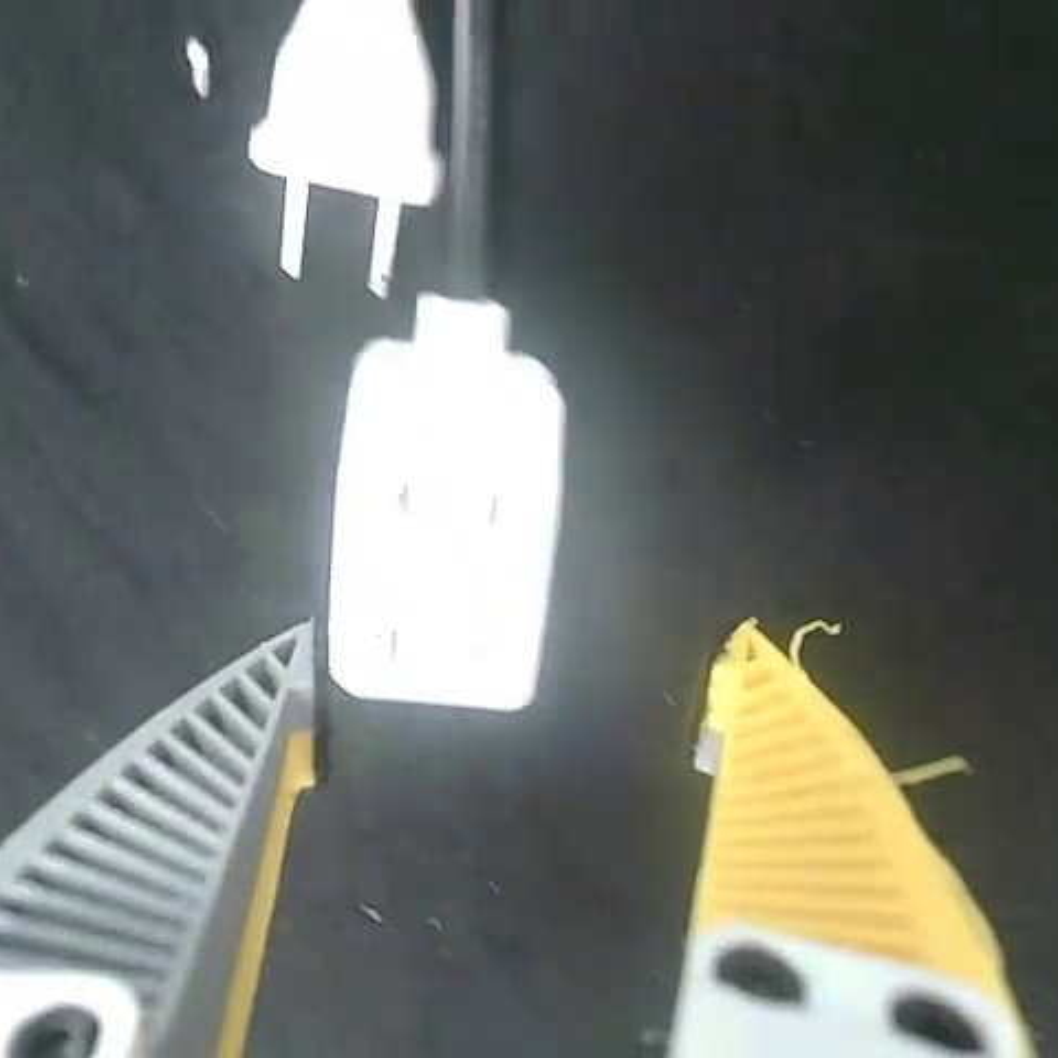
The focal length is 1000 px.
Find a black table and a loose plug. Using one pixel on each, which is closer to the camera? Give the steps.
Black table: at (14, 439), depth ≈ 15.4 cm
Loose plug: at (347, 106), depth ≈ 12.1 cm
Depths: 12.1 < 15.4
Answer: loose plug
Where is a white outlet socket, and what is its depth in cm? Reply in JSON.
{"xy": [441, 532], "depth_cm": 13.3}
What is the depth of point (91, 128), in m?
0.138
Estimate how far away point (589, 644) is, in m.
0.160
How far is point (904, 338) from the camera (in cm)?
14.1
